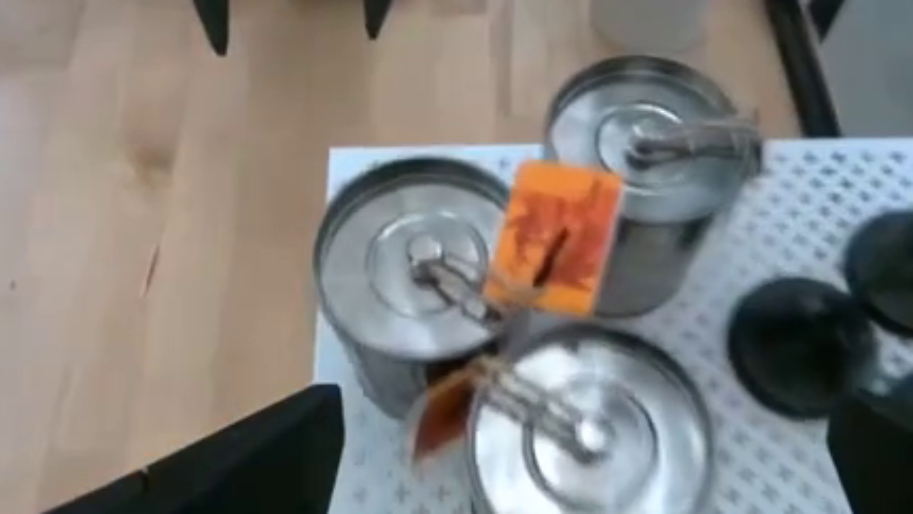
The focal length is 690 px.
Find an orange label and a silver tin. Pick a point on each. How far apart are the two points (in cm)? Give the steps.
Orange label: at (555, 243), depth ~ 21.8 cm
Silver tin: at (587, 506), depth ~ 20.2 cm
Gap across the image ~ 7.9 cm
Depth gap = 21.8 - 20.2 = 1.6 cm
Total distance = sqrt(gap across the image**2 + depth gap**2) = sqrt(7.9**2 + 1.6**2) = 8.1 cm
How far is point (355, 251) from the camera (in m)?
0.229
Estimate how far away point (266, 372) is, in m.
0.436
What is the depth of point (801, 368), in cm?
30.0
